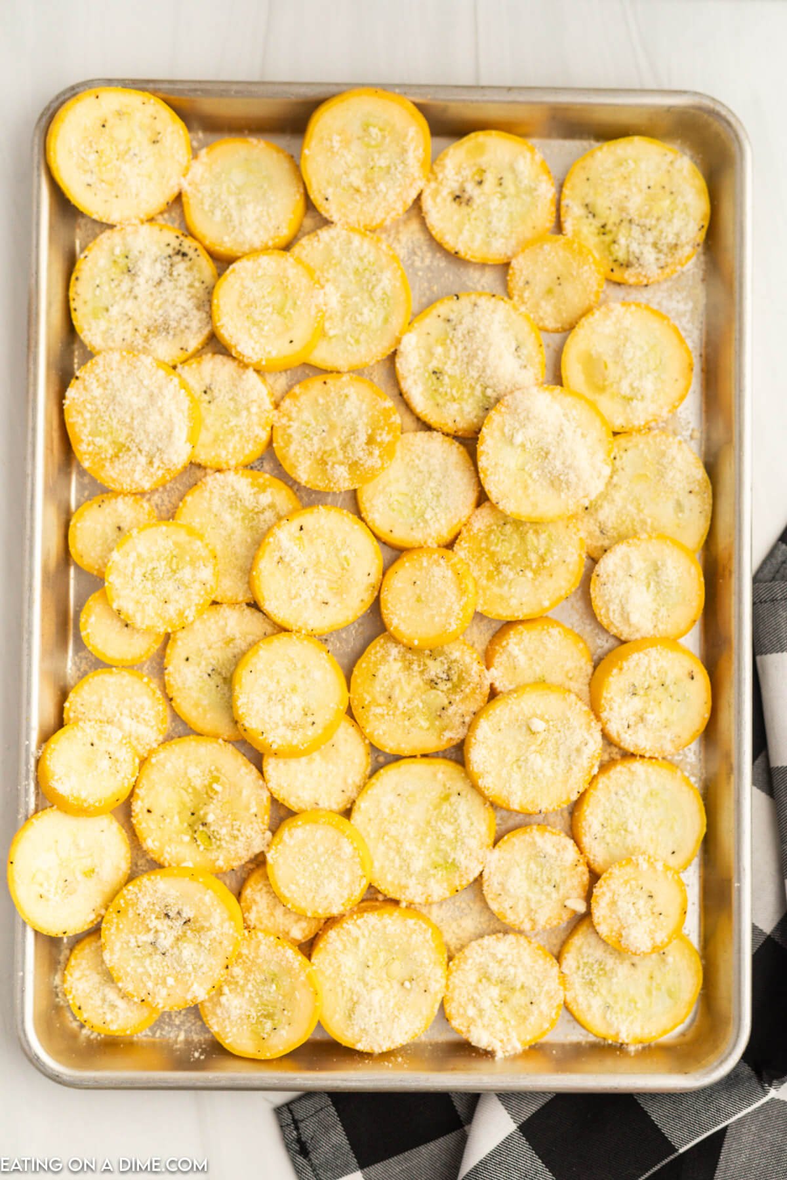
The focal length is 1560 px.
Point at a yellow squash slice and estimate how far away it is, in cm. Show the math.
Position in the image: (379, 976)
Endpoints: (364, 1051), (394, 905)
Apparent size = √((394 − 364)² + (1051 − 905)²) = 149 px
True size ≈ 6.6 cm
Depth = focal length × true size / apparent size = 1560 × 6.6 / 149 = 69.1 cm
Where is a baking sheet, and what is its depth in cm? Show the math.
Position in the image: (459, 912)
Endpoints: (410, 91), (410, 1082)
Apparent size = 1082 − 91 = 991 px
True size ≈ 45.2 cm
Depth = focal length × true size / apparent size = 1560 × 45.2 / 991 = 71.2 cm
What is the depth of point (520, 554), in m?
0.70
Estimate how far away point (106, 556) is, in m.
0.70
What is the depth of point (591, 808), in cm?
70.4
